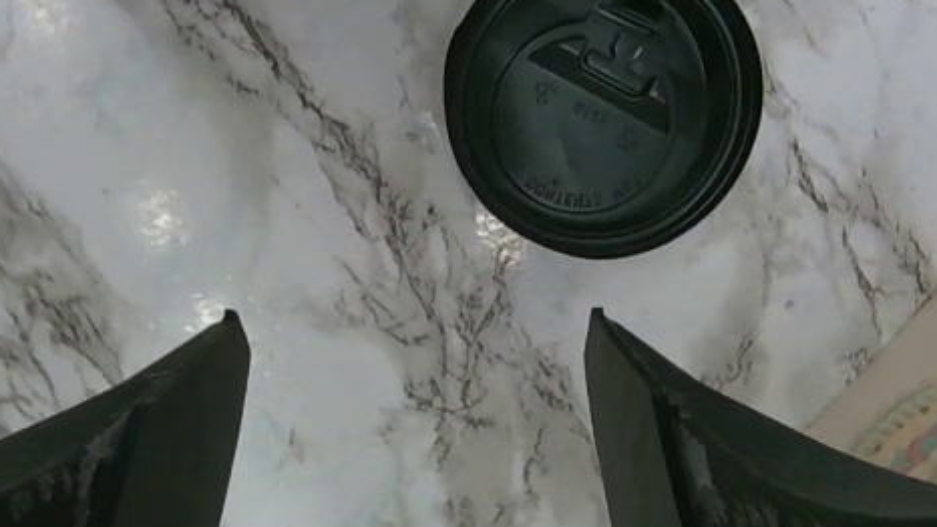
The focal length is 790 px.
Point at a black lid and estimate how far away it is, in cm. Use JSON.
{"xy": [604, 69], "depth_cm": 23.9}
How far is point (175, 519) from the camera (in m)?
0.11
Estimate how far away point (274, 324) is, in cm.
28.8
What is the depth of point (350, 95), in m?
0.27
